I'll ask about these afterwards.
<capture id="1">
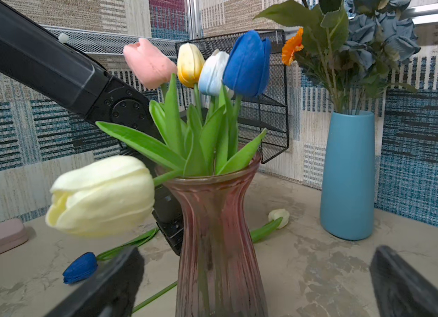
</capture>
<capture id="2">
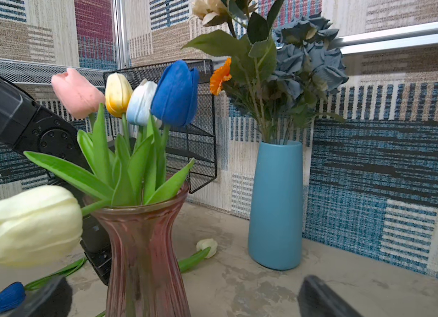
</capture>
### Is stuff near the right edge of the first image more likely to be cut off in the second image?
no

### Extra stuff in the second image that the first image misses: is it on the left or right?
right

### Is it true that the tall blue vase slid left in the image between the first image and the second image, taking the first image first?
yes

